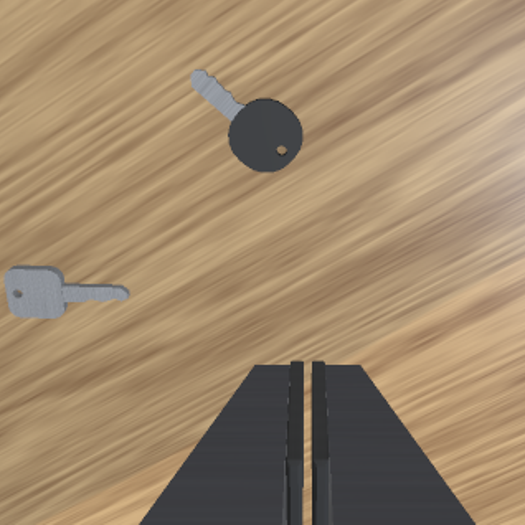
- How would the gripper need to translate, in its own coordinates, for its tips to touch the key at (255, 126)?
- Roughly 20 mm left, 5 mm up and 143 mm forward.
- How far is it, along the gripper's heading, from the fingertips to the key at (52, 291)?
- Looks like 140 mm.
- Please report the up or down distance, in the wrist camera image, between the gripper's pointing line and point (403, 132).
- Roughly 1 mm up.
- Compute the left/right, up/down and forward/back components of the move to point (349, 50), in the hand frame.
- Should be 15 mm right, 32 mm up and 147 mm forward.
